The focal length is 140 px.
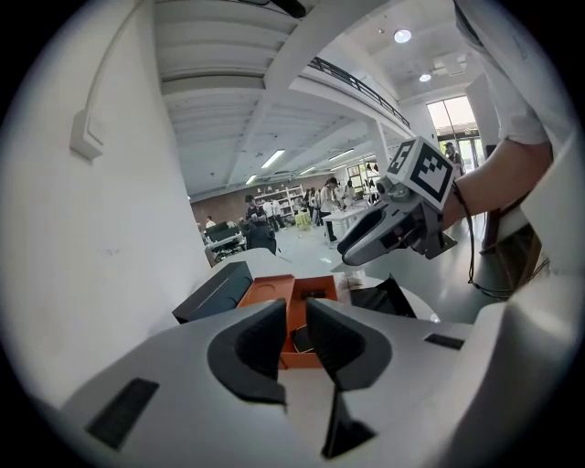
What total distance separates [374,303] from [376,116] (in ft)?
11.87

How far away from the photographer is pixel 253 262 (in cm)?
79.1

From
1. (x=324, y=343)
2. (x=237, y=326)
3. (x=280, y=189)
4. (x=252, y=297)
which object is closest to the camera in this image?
(x=237, y=326)

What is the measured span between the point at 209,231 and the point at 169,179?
9.256 ft

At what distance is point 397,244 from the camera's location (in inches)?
5.82

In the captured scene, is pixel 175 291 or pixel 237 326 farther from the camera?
pixel 175 291

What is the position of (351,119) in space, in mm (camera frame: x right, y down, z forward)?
(1235, -2445, 2294)

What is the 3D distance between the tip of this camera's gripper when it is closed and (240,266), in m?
0.34

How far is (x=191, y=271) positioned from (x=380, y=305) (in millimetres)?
1034

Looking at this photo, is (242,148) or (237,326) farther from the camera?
(242,148)

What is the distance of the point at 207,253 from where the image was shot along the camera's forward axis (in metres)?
1.83

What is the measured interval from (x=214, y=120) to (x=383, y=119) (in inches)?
139.13

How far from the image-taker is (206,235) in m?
3.56

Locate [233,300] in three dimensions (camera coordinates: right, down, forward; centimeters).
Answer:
(-15.7, 17.4, 33.0)

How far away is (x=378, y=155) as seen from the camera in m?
2.49

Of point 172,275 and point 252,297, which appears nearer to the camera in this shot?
point 252,297

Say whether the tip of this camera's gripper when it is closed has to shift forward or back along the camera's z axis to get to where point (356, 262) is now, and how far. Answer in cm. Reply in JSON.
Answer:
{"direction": "forward", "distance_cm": 6.0}

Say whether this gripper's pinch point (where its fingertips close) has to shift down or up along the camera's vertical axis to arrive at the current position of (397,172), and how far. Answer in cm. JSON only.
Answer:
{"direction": "up", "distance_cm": 13.4}

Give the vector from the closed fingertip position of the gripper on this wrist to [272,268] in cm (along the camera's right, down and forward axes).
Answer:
(-10.7, 11.2, 55.4)

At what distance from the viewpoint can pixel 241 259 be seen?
903 millimetres

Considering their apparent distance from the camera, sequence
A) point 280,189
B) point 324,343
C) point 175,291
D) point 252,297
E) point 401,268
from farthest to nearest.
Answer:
point 280,189, point 401,268, point 175,291, point 252,297, point 324,343

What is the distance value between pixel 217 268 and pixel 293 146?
384.6 cm

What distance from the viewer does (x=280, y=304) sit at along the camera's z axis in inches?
3.88

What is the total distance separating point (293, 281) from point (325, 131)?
371.5cm

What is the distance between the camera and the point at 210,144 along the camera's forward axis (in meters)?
2.19

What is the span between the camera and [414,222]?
0.14m

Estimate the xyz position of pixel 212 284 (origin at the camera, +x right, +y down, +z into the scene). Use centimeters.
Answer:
(-20.5, 12.8, 31.3)
